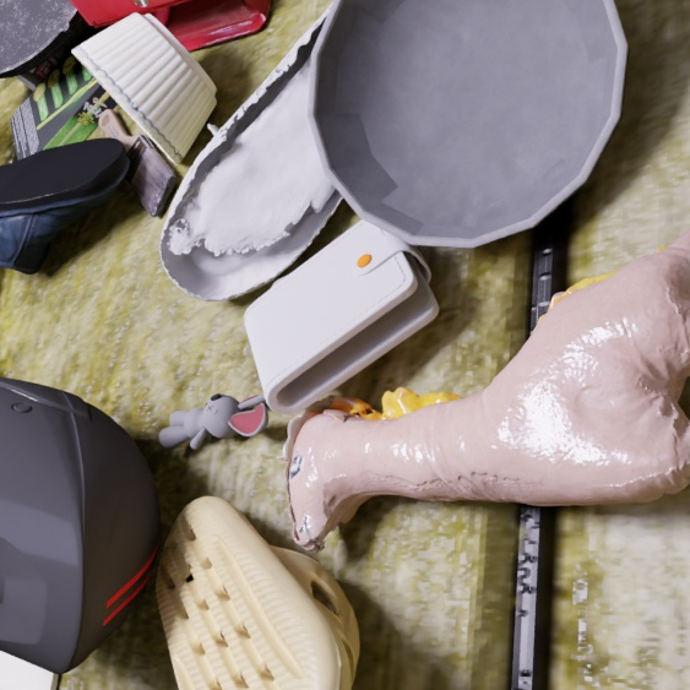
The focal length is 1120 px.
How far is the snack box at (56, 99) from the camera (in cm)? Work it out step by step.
Endpoints: (87, 70), (16, 159)
True span ≈ 10.3 cm
Apparent span = √((87 - 16)² + (159 - 70)²) = 114 px
Distance from the camera = focal length · true span / apparent span = 1120 · 10.3 / 114 = 101.2 cm
